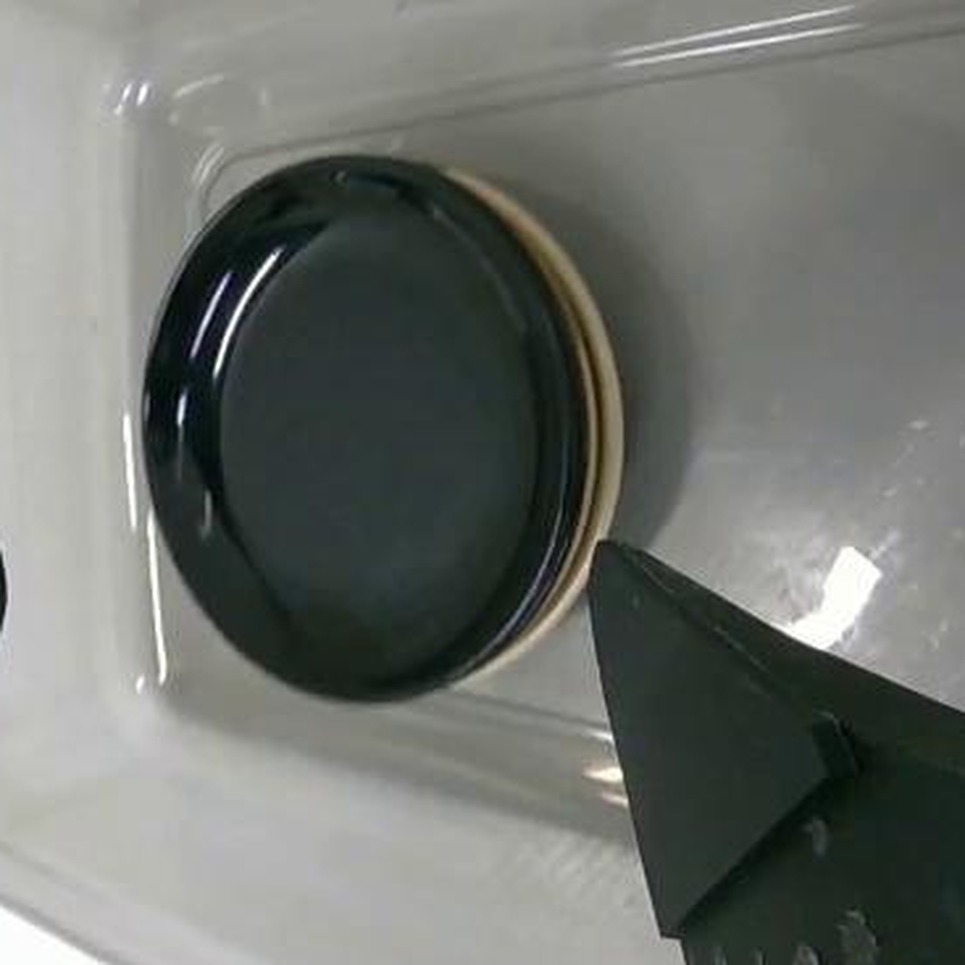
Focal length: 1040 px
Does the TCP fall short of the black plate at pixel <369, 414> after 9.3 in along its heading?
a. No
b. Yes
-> a.
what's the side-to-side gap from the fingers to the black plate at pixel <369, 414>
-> right 1.6 cm
